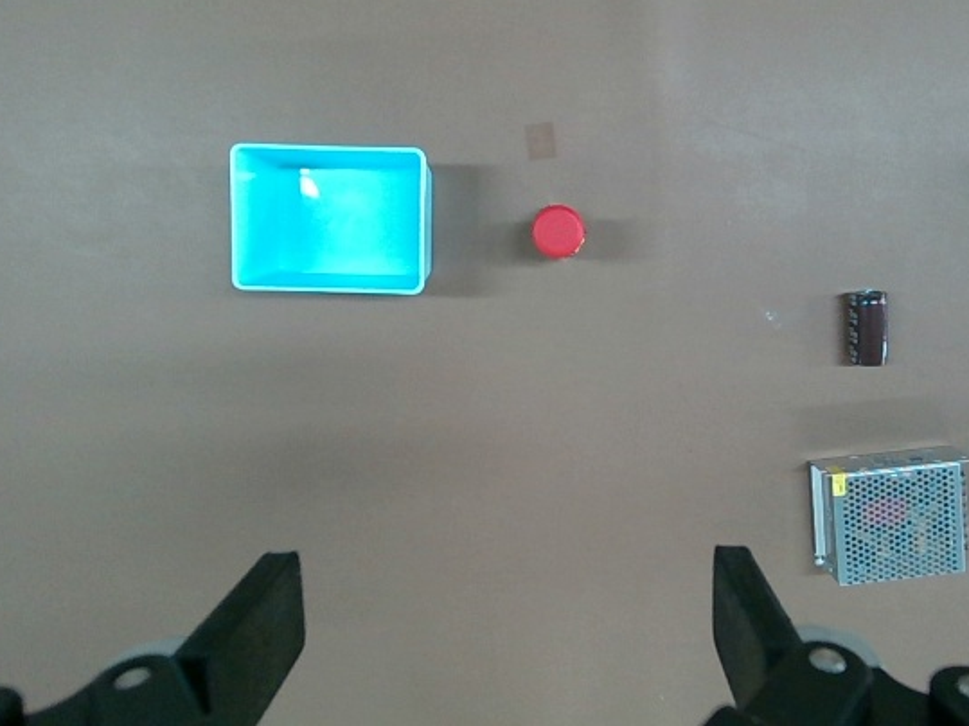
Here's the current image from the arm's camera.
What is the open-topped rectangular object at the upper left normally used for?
Holding or storing small items
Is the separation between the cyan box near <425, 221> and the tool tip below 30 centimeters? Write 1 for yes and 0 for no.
0
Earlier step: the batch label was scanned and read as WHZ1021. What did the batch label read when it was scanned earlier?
WHZ1021
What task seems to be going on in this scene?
Probably picking up and placing objects
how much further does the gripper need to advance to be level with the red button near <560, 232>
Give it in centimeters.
approx. 35.8 centimeters
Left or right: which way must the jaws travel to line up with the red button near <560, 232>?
right
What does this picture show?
A black two-fingered gripper is above a plain grey-brown surface with an open bright blue bin, a round red object, a small dark cylinder and a perforated metal box on it.
